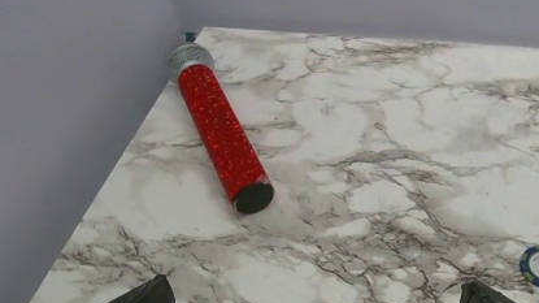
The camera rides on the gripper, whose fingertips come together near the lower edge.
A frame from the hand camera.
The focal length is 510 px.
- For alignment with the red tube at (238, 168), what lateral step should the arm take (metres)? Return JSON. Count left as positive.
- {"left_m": 0.078}
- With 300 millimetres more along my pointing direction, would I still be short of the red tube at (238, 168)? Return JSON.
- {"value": false}
